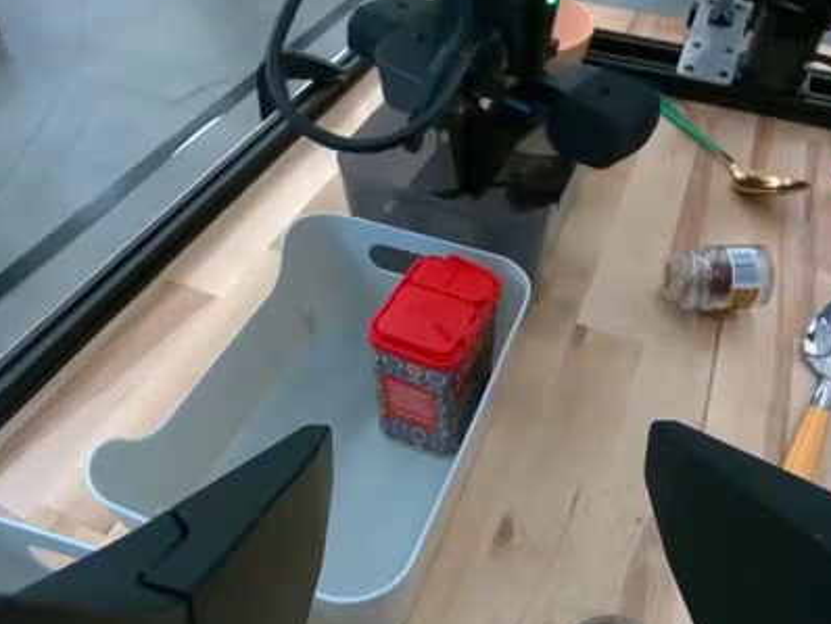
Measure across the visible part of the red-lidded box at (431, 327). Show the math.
True size ≈ 9.9 cm
Endpoints: (415, 447), (442, 257)
Size in the image = √((442 − 415)² + (447 − 257)²) = 192 px
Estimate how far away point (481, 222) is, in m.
0.38
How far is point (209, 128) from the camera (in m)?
2.29
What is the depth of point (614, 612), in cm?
31.0
